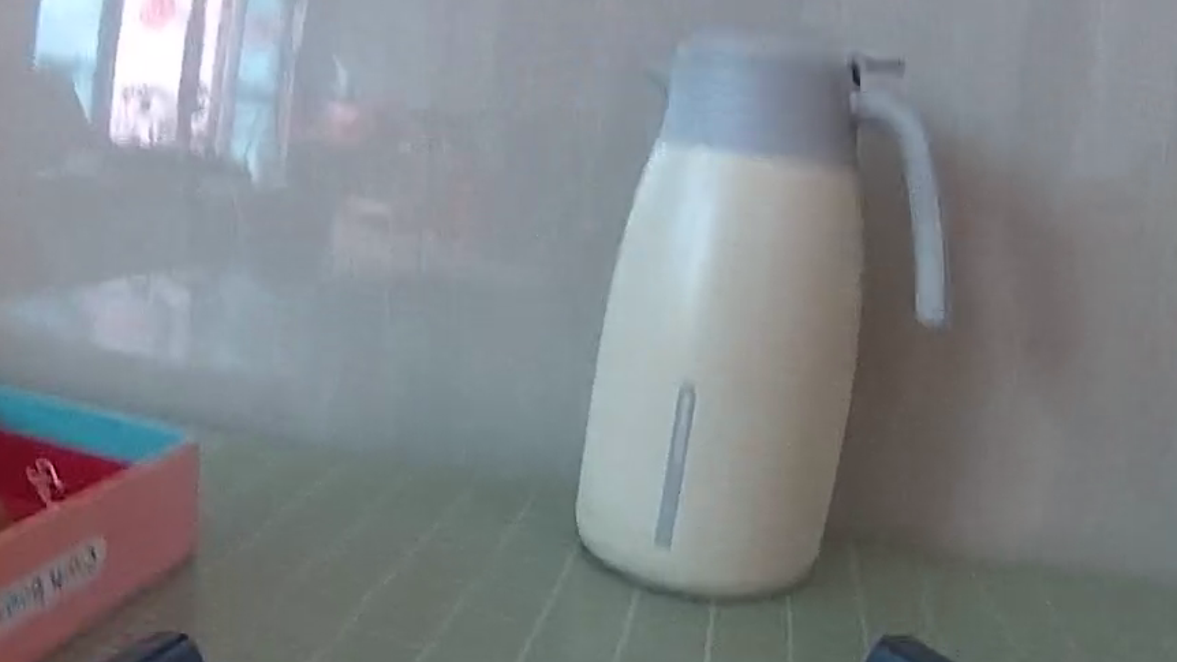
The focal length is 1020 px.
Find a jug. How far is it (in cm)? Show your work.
Position in the image: (732, 351)
Endpoints: (690, 593), (847, 56)
Size in pixels = √((847 - 690)² + (593 - 56)²) = 559 px
Real size ≈ 26.0 cm
Depth = focal length · real size / size in pixels = 1020 · 26.0 / 559 = 47.4 cm
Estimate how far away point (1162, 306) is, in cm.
51.4
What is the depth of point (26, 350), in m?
0.693
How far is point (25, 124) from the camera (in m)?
0.662
